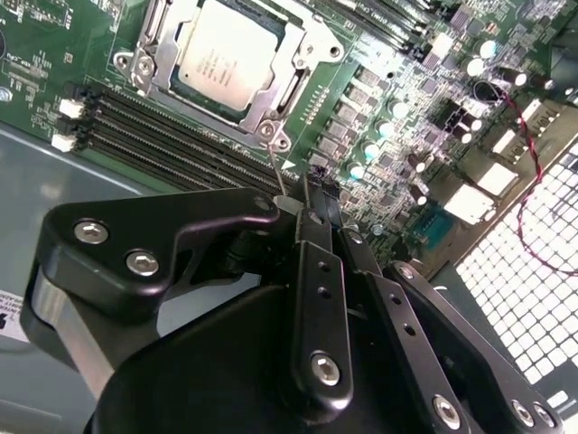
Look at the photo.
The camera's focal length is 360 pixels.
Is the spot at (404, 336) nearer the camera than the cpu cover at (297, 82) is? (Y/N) Y.
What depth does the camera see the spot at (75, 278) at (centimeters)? 6.6
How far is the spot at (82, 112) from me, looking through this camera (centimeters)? 18.2
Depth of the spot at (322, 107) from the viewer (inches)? 7.7
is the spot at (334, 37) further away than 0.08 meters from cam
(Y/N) Y.
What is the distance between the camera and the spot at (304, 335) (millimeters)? 68
